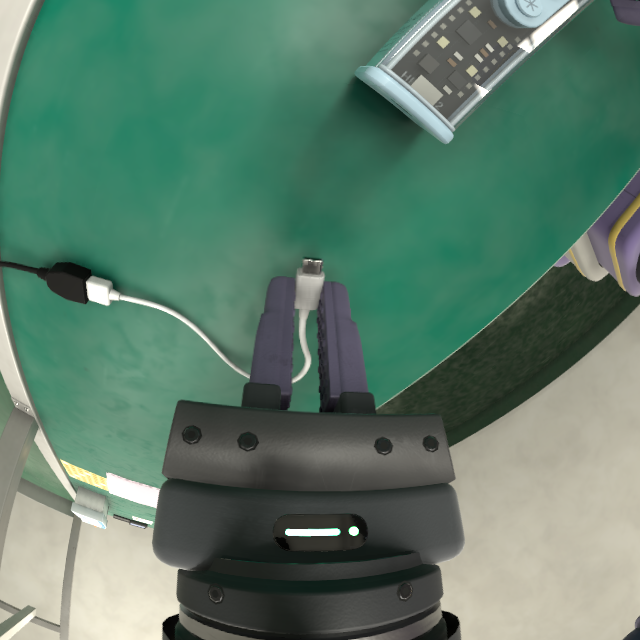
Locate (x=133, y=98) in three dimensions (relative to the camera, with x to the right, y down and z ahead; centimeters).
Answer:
(-7.7, -9.2, 8.4)

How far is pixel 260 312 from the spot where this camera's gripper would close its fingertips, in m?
0.05

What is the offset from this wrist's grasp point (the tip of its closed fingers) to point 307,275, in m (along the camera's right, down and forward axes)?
(0.001, -0.006, -0.013)

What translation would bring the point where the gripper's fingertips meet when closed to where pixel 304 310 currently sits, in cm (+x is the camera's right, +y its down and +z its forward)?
(-0.1, 0.7, 0.0)

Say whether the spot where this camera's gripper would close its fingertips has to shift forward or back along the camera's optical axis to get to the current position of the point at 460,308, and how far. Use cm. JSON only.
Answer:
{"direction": "forward", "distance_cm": 4.4}

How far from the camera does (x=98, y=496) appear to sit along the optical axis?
544 mm

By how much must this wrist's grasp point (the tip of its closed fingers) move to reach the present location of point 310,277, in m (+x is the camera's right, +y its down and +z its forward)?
(0.002, -0.005, -0.013)

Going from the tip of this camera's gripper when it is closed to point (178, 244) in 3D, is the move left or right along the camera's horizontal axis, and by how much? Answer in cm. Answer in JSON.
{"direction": "left", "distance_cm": 6.4}

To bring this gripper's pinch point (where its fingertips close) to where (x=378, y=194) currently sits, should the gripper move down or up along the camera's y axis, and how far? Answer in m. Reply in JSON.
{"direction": "up", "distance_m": 0.044}

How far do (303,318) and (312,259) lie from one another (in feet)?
0.10

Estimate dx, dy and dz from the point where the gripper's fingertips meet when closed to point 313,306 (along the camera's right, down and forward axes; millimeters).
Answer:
(3, 6, -2)

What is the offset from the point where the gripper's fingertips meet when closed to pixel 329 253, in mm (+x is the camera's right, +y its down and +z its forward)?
(10, -21, 15)

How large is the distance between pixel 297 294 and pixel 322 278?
1.3 centimetres

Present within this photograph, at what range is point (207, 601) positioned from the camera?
33 mm

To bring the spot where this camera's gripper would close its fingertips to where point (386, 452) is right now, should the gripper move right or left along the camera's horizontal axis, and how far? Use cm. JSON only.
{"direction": "right", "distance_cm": 2.1}

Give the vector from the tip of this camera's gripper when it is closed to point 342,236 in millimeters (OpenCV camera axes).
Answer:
(16, -28, 9)

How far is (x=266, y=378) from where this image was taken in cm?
8.6

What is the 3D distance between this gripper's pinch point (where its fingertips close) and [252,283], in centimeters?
3.9

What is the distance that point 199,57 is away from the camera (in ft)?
0.26
